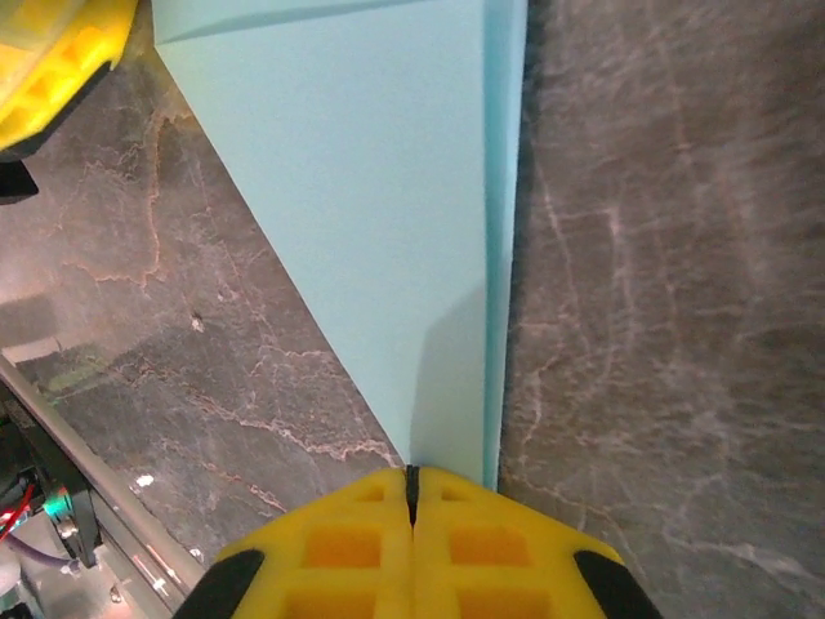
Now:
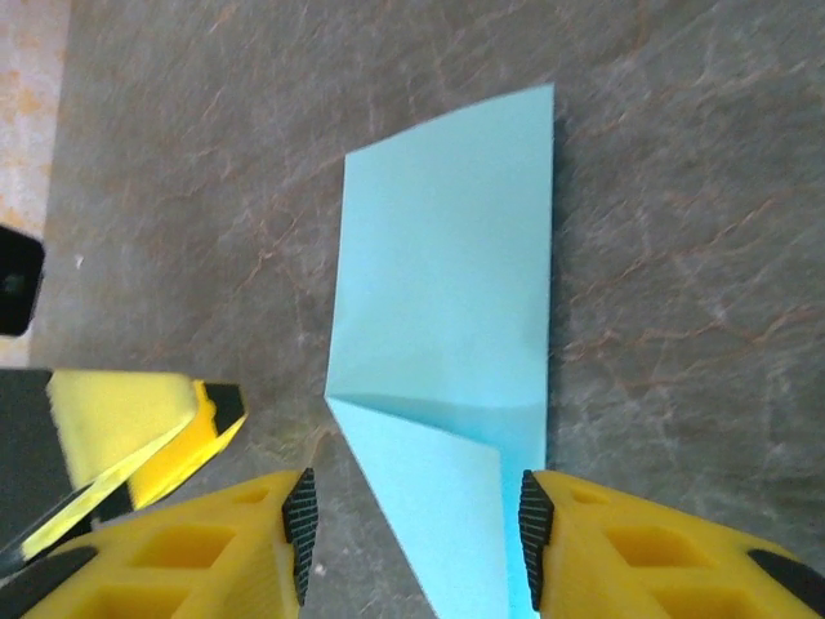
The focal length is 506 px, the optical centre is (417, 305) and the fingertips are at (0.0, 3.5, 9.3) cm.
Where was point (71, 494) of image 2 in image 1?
out of view
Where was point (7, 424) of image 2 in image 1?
out of view
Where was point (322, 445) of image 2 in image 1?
[164, 142]
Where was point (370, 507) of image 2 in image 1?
[237, 229]
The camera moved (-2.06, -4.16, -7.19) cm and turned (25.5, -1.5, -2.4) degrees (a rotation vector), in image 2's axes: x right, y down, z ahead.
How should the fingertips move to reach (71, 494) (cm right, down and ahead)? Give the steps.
Same point in image 1: out of view, so can't triangulate
Estimated depth ≈ 13.8 cm
Right of the camera ≈ -9.6 cm
Down from the camera ≈ 5.2 cm
From the fingertips = (right, down, depth) - fingertips = (-9.6, 5.2, 13.8) - (0.0, 3.5, 9.3) = (-9.6, 1.7, 4.5) cm
Would closing now pinch that exact spot? no
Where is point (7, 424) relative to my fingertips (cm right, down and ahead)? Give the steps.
Same point in image 1: out of view, so can't triangulate
Estimated depth ≈ 14.0 cm
Right of the camera ≈ -11.5 cm
Down from the camera ≈ 3.4 cm
From the fingertips = (right, down, depth) - fingertips = (-11.5, 3.4, 14.0) - (0.0, 3.5, 9.3) = (-11.5, -0.1, 4.7) cm
Would closing now pinch that exact spot? no
